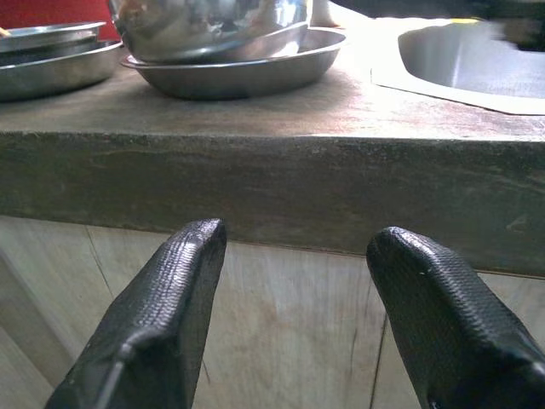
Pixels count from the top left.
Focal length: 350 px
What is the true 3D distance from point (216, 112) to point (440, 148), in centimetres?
~14cm
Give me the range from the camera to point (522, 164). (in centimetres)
Its depth is about 16cm.
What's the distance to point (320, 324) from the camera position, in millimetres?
297mm from the camera.
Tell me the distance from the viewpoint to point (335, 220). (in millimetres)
Point (335, 220) sits about 202mm away.
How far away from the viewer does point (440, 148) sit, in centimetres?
16cm or so.
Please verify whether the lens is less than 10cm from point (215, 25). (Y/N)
N
